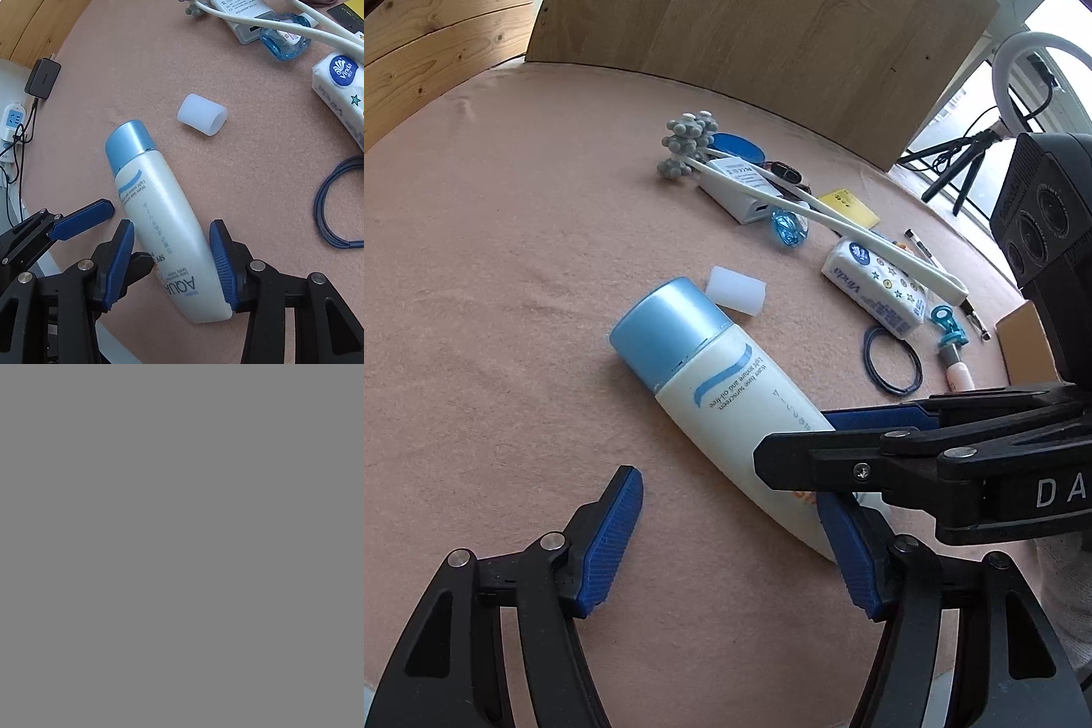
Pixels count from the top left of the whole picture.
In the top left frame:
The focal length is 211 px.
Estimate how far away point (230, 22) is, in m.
0.117
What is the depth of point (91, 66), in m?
0.233
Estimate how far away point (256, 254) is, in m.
0.111
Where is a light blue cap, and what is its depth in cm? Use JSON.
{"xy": [130, 146], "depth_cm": 13.0}
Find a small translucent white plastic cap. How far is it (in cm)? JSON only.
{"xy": [202, 115], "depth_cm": 12.9}
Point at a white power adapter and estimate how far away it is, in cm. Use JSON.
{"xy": [241, 4], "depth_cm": 10.9}
